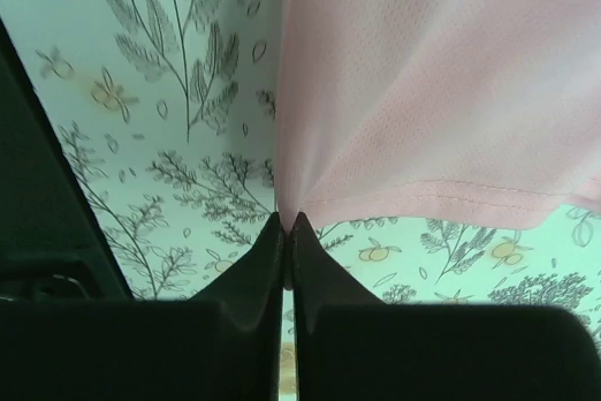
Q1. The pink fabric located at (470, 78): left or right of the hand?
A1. right

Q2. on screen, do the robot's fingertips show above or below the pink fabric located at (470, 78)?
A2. below

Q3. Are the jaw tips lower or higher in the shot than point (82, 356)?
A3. higher

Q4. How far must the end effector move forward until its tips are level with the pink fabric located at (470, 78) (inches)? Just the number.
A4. 1.3

